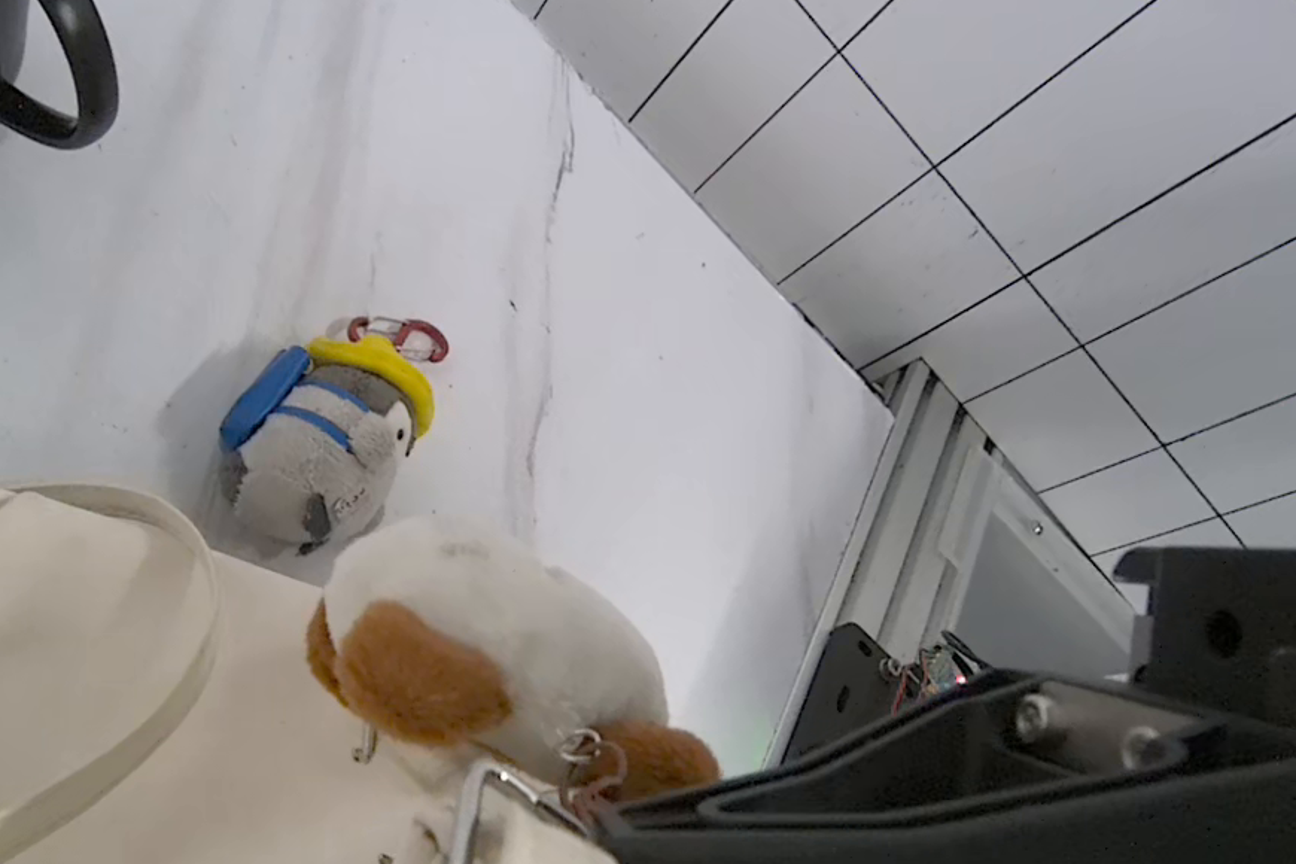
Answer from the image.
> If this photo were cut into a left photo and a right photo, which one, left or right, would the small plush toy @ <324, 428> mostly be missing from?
Right
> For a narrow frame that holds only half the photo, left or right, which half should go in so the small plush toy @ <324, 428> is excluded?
Right
